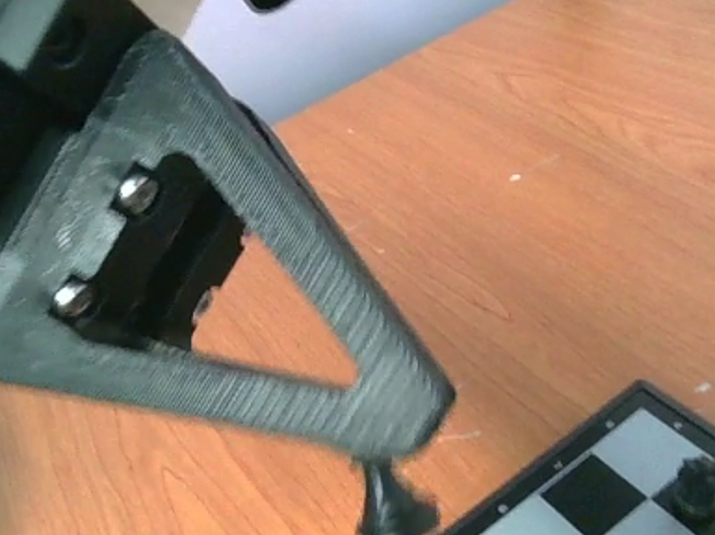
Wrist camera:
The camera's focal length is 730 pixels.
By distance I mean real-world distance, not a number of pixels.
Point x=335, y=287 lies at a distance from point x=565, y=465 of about 229 mm.
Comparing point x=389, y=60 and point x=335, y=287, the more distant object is point x=389, y=60.
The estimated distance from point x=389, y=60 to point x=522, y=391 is 464 mm.
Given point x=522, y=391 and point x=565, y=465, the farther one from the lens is point x=522, y=391.
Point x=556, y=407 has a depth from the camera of 357 mm.
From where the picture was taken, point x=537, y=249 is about 446 mm away.
